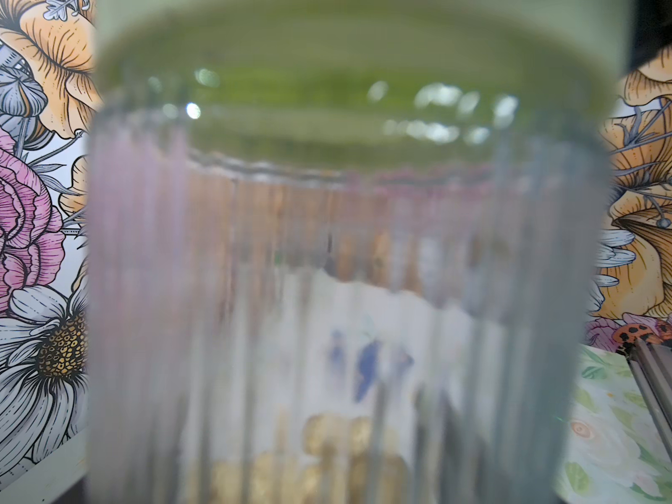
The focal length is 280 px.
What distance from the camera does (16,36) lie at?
11.35 inches

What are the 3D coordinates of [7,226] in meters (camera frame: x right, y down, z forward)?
(-0.394, -0.028, 0.304)

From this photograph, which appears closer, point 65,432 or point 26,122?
point 26,122

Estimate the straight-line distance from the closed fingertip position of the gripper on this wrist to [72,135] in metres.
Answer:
0.469

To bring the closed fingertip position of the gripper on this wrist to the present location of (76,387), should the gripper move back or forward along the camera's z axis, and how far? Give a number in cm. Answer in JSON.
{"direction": "forward", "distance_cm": 29.7}

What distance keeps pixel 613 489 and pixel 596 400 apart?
13.9cm

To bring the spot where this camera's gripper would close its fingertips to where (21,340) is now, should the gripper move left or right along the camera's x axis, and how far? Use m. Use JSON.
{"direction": "left", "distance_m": 0.395}

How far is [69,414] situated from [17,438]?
55 millimetres

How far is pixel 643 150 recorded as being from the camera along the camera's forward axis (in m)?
0.512

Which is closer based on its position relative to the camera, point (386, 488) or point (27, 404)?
point (386, 488)

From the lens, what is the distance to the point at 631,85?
19.28 inches

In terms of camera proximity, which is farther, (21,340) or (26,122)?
(21,340)

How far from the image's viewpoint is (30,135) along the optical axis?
1.017 ft

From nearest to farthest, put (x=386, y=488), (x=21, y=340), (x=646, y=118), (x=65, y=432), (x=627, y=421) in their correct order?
(x=386, y=488)
(x=21, y=340)
(x=65, y=432)
(x=627, y=421)
(x=646, y=118)

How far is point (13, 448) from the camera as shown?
0.340m

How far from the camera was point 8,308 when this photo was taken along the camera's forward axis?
1.032 ft

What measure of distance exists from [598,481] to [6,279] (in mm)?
750

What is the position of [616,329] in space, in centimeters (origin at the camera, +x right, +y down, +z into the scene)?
(54.0, 14.0, 60.4)

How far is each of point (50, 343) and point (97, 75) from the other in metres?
0.354

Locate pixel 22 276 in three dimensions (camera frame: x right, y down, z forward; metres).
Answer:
(-0.395, 0.030, 0.322)

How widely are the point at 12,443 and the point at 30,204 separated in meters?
0.294

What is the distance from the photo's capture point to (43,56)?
0.310 metres

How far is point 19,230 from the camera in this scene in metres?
0.313

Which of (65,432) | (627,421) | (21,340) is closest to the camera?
(21,340)

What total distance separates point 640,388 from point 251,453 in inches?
26.77

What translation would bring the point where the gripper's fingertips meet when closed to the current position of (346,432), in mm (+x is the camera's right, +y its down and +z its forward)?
(15, 68, 102)

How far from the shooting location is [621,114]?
50.9 centimetres
